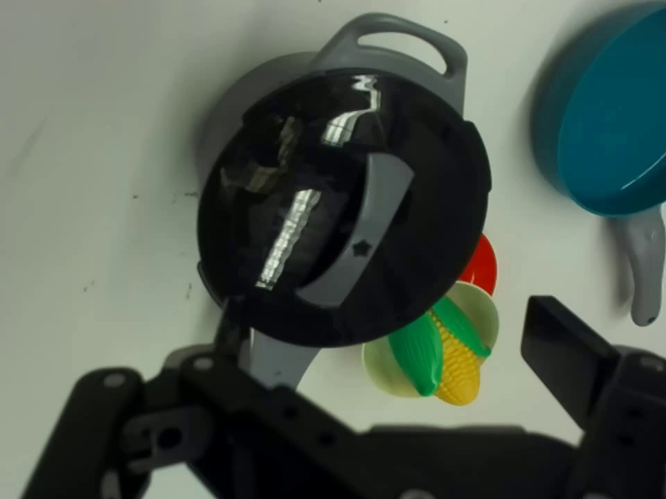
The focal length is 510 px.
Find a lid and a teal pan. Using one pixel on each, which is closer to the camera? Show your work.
Lid: pixel (436, 229), depth ≈ 19.5 cm
Teal pan: pixel (636, 111), depth ≈ 29.2 cm
Comparison: 19.5 < 29.2
Closer: lid
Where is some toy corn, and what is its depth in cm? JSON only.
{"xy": [456, 361], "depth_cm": 27.0}
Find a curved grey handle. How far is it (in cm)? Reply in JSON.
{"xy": [356, 242], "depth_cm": 17.8}
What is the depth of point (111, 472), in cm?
8.5
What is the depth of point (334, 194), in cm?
17.5
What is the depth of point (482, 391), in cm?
36.8
